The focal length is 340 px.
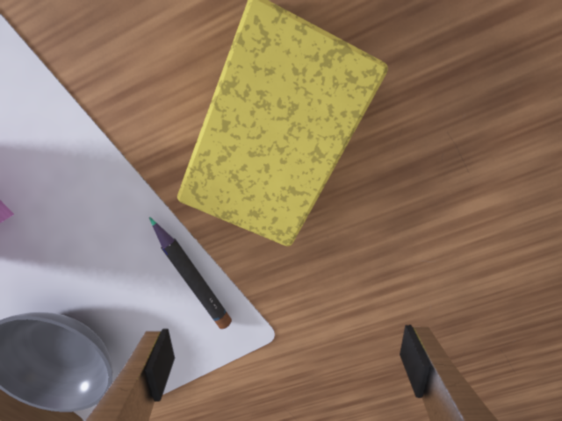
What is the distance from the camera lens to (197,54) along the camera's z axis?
18.2 centimetres

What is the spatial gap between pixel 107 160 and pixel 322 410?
264 millimetres

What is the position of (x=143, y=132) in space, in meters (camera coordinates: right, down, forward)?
(-0.081, -0.046, 0.199)

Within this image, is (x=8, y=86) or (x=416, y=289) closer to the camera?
(x=8, y=86)

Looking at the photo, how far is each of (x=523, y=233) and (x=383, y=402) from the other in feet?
0.584

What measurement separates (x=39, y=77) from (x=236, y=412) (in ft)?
0.956

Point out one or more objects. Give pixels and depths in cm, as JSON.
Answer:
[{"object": "pen", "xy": [191, 276], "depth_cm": 22.7}, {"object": "bowl", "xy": [53, 361], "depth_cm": 27.1}, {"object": "sponge", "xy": [277, 122], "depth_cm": 16.3}]

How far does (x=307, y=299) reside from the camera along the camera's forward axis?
0.808ft

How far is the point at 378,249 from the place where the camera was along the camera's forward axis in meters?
0.228

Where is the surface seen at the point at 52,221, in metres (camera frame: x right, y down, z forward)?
(-0.151, 0.007, 0.224)

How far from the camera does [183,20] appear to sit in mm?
175

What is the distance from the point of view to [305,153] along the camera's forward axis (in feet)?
0.554

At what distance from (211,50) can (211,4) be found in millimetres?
21

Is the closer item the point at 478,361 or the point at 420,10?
the point at 420,10

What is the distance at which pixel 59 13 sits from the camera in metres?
0.175

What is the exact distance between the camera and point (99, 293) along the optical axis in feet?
0.811

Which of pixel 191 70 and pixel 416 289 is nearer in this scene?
pixel 191 70

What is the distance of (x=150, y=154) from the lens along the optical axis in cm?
20.5
